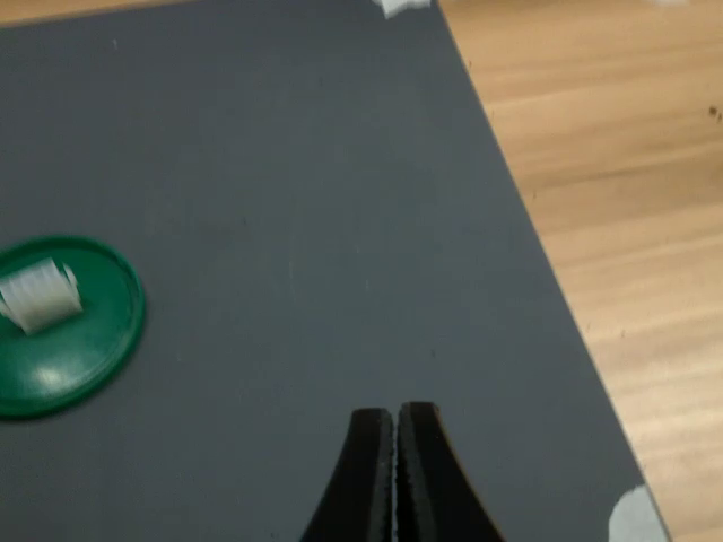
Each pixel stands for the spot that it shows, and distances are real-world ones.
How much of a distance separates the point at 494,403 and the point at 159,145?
0.206m

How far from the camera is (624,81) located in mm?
362

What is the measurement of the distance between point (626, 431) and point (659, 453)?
0.013m

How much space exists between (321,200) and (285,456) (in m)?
0.123

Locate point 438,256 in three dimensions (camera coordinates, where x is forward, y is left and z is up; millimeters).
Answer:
(304, -34, 6)

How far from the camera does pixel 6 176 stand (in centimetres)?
33.7

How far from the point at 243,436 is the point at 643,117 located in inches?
9.76

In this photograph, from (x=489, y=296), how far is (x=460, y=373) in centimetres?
3.9

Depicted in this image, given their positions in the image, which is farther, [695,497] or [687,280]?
[687,280]

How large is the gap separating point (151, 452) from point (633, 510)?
0.174 meters

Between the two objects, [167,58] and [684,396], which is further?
[167,58]

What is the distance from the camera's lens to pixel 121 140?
348mm

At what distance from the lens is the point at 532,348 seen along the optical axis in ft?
0.911

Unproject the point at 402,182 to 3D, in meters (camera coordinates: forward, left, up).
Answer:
(0.328, -0.019, 0.042)

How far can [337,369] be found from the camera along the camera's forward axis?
275mm

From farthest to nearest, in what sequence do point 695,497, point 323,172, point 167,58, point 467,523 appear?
point 167,58
point 323,172
point 695,497
point 467,523

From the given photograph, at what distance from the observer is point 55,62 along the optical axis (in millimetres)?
382

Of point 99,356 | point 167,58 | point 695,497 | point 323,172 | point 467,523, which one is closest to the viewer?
point 467,523

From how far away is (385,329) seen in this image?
0.285 m

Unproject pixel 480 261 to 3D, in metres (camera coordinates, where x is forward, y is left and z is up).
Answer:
(0.302, -0.052, 0.004)

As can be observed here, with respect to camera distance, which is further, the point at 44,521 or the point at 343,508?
the point at 44,521

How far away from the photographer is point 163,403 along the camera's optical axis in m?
0.269

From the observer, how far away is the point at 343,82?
1.203 feet
